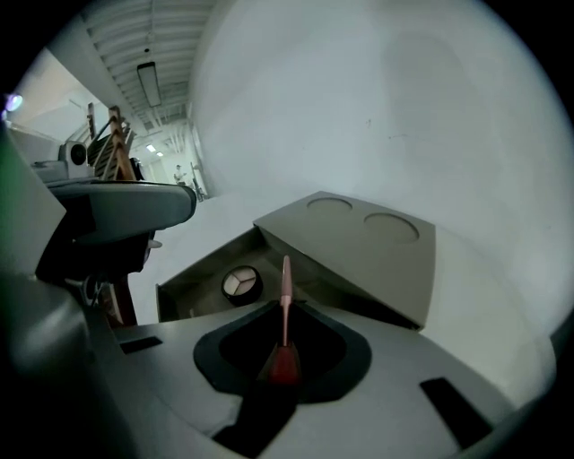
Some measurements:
camera to the spot at pixel (231, 144) longer than camera to the spot at pixel (365, 240)?
A) No
B) Yes
B
The spot at pixel (283, 200) farther than the spot at pixel (407, 162) by?
A) 21.8 cm
B) 11.7 cm
C) 3.3 cm
D) 6.2 cm
A
Between the spot at pixel (178, 170) and the spot at pixel (277, 226), what's the distance?
A) 428.9 cm
B) 233.1 cm
C) 789.4 cm
A
